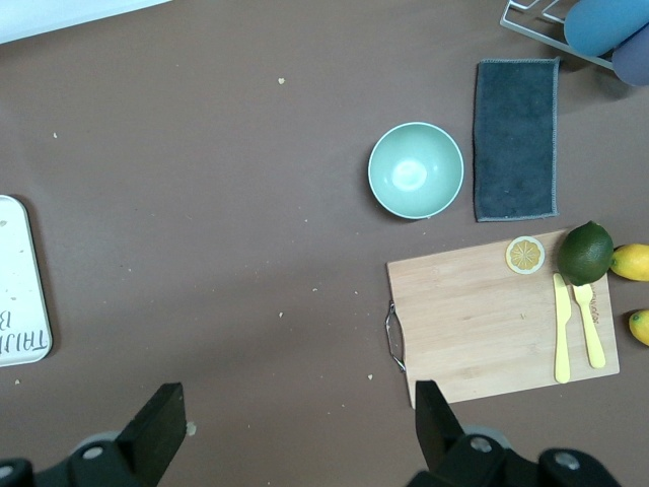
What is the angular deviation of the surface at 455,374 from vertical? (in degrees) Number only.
90
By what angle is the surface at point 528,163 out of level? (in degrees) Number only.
0
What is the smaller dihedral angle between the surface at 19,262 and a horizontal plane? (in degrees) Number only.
2
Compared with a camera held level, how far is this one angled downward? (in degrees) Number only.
86
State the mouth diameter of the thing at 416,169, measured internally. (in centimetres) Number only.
12.5
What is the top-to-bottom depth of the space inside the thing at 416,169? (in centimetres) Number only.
3.5
